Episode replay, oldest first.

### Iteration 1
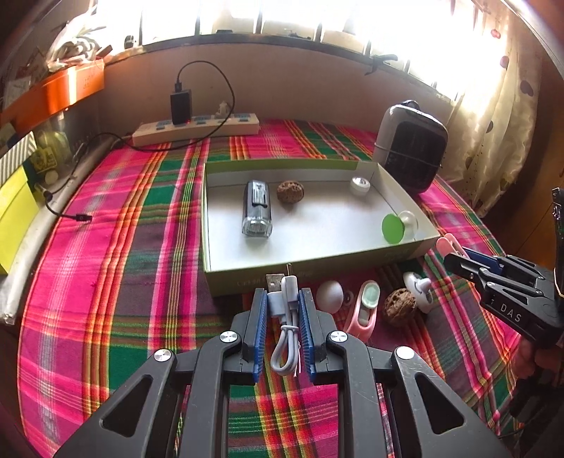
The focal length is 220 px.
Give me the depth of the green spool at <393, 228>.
21.5 cm.

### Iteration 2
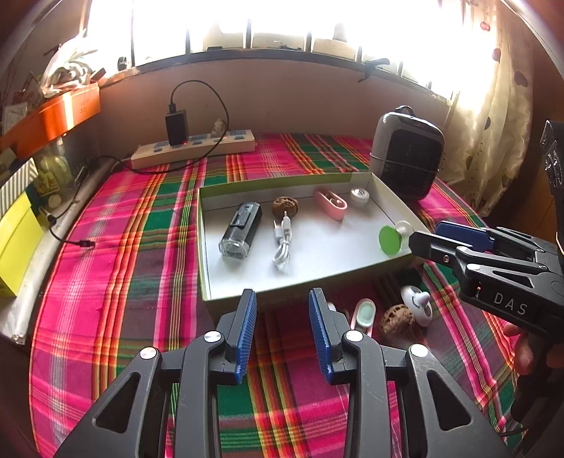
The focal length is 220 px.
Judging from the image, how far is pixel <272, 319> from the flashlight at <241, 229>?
8.9 cm.
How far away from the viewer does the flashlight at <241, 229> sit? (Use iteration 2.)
20.7 cm.
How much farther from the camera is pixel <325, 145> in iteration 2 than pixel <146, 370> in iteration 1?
40.8 cm.

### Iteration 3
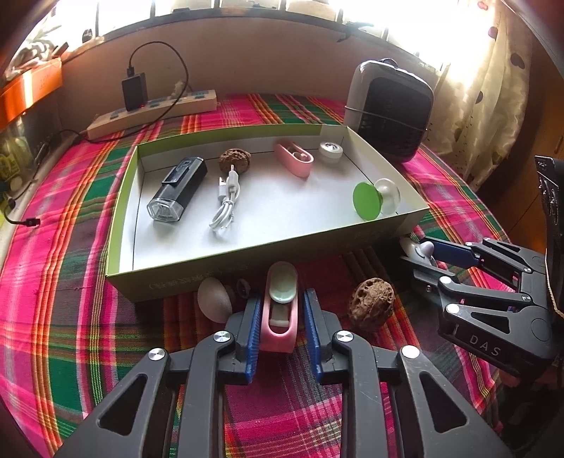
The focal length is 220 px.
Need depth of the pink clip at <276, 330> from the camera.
9.9 cm.
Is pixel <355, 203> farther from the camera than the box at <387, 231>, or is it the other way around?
Pixel <355, 203>.
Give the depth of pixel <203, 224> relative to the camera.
15.8 cm.

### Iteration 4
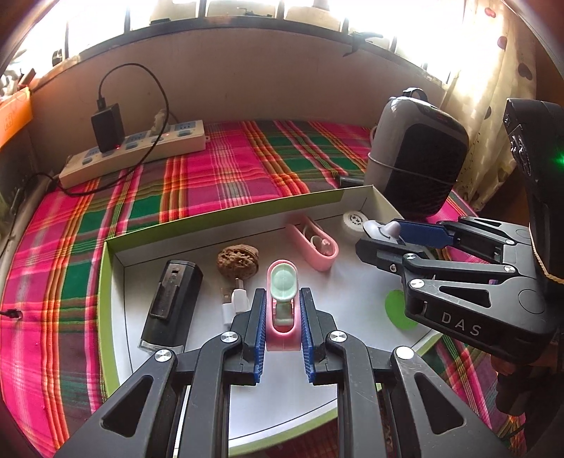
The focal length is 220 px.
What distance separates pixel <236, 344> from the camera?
7.3 cm.

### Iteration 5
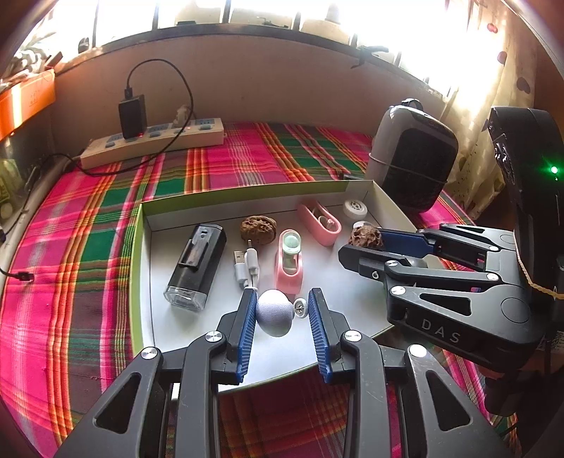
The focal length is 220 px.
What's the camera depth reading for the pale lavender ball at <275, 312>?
10.3 cm.
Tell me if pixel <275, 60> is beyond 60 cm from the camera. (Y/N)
N.
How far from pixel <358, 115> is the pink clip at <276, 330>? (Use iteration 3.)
24.8 cm.
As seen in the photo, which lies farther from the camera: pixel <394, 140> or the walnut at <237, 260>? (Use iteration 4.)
Pixel <394, 140>.
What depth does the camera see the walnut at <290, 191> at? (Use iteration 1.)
22.9 cm.
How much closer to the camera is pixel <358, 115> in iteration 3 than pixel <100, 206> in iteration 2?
3.8 cm.
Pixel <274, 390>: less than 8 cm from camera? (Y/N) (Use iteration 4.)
N.
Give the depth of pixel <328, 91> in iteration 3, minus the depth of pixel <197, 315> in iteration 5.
31.1 cm.
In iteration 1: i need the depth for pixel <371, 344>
14.8 cm.
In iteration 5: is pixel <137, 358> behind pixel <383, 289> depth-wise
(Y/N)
N.
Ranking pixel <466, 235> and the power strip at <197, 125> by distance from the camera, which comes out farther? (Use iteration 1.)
The power strip at <197, 125>.
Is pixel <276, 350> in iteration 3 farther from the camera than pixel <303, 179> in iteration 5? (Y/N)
N.
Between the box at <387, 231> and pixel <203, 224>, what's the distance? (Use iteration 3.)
14.2 cm.
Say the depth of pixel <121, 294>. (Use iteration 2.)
16.6 cm.
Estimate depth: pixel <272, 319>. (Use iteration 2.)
16.8 cm.
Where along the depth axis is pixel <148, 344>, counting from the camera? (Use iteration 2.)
13.9 cm.
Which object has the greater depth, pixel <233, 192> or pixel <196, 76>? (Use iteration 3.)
Pixel <196, 76>.
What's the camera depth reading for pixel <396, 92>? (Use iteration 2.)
45.0 cm.
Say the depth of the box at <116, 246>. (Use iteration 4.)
12.7 cm.
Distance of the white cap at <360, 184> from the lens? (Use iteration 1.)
26.3 cm.
